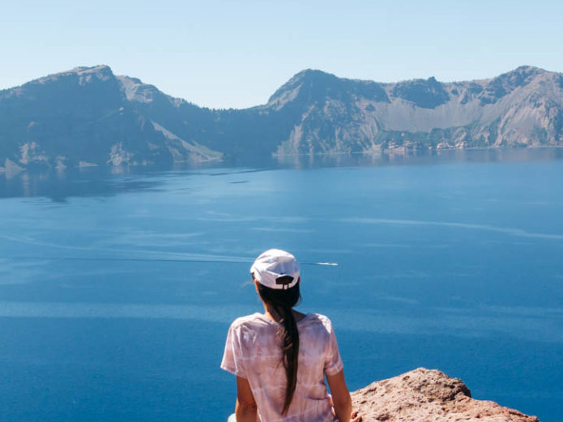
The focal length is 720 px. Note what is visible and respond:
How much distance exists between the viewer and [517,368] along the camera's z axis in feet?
114

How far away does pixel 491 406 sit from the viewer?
24.8 ft

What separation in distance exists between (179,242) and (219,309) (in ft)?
90.2

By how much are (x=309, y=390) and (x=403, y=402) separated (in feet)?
7.64

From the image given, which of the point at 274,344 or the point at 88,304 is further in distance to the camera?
the point at 88,304

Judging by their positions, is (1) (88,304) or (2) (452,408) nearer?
(2) (452,408)

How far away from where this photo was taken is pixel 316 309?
46208mm

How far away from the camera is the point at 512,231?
76.3 meters

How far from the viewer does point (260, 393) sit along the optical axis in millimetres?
5717

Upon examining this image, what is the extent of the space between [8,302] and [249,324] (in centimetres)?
5088

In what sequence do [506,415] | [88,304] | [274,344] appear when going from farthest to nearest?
1. [88,304]
2. [506,415]
3. [274,344]

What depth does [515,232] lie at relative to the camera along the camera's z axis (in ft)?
246

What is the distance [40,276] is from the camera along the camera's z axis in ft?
199

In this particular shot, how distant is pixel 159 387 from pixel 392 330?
14309mm

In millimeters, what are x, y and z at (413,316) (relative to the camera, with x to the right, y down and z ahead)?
(8104, 6528, 44195)

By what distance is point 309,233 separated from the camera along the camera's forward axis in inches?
3111

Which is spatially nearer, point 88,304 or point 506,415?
point 506,415

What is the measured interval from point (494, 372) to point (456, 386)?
92.4 feet

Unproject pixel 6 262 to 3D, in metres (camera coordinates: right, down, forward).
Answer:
(-26.20, 4.95, 68.34)

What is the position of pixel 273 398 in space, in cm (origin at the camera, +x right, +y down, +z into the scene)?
(-6, 150, 573)

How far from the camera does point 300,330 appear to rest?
5546 mm

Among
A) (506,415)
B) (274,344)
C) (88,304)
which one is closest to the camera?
(274,344)

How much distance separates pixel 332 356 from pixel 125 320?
137 ft
